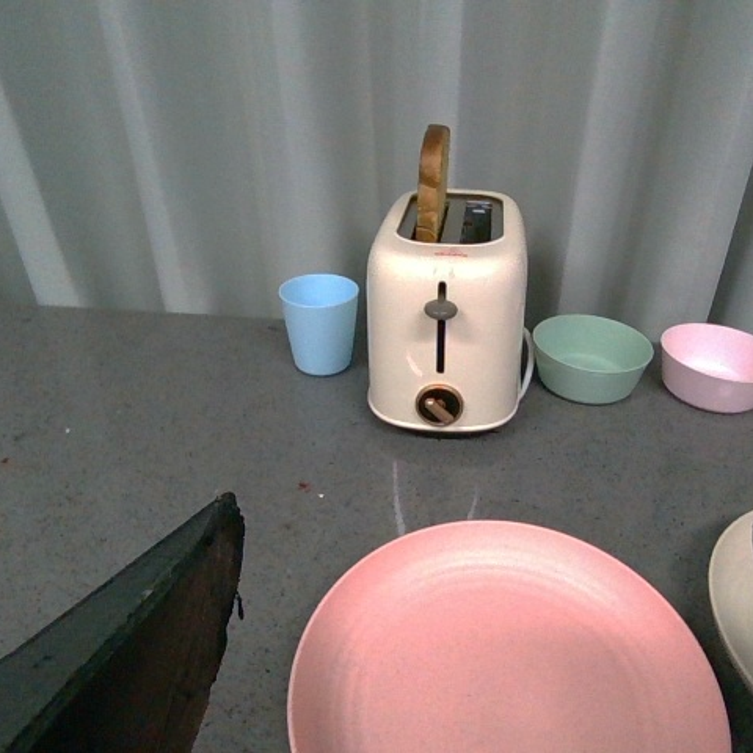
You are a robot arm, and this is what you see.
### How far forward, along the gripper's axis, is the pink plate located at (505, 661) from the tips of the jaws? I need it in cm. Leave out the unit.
16.1

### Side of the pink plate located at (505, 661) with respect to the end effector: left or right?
right

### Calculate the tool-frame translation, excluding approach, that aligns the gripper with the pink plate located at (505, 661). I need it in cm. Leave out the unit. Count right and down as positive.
2.9, 25.6

